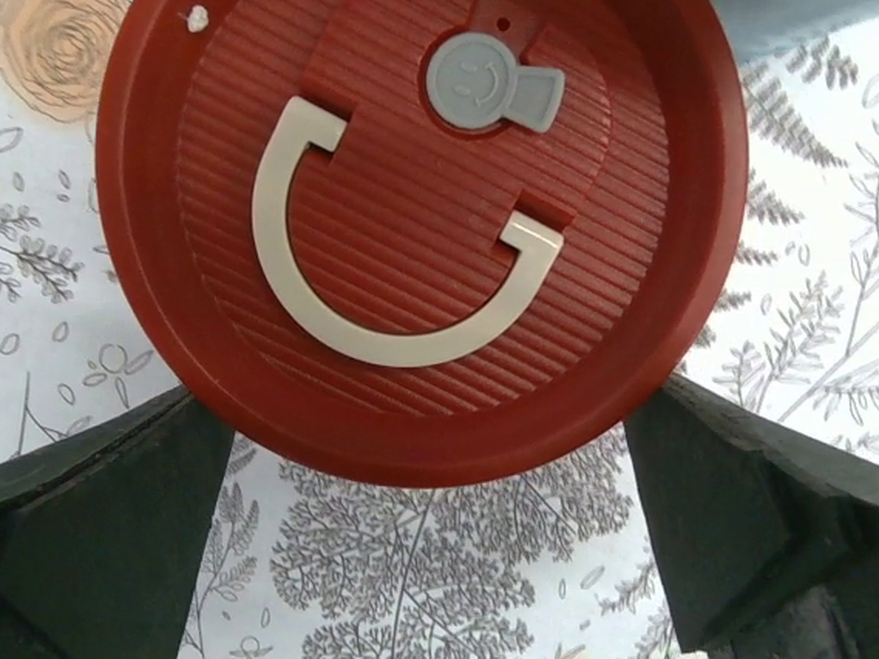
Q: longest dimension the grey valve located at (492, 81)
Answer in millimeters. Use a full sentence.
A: The maximum extent of the grey valve located at (492, 81) is roughly 22 mm.
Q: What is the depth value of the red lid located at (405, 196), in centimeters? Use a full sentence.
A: The estimated depth of the red lid located at (405, 196) from the camera is 11 cm.
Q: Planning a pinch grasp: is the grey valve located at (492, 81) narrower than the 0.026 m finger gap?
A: Yes
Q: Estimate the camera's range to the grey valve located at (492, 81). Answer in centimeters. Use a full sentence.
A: From where the picture was taken, the grey valve located at (492, 81) is about 11 cm away.
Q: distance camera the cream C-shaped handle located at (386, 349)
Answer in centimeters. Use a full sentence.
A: Relative to the camera, the cream C-shaped handle located at (386, 349) sits at a depth of 11 cm.
